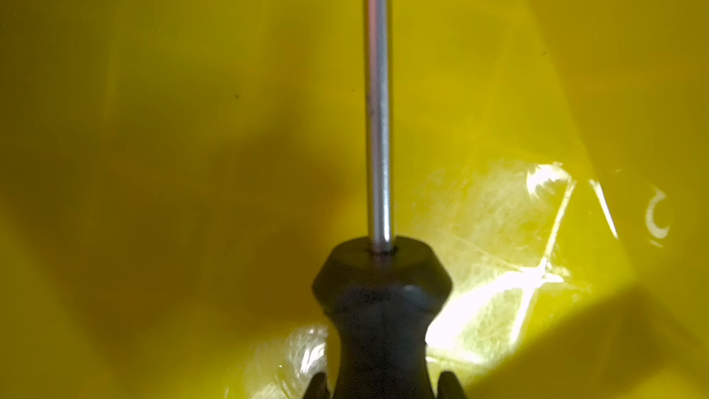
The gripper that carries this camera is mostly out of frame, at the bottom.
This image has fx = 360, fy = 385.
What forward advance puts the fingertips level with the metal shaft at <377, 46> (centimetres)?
1.1 cm
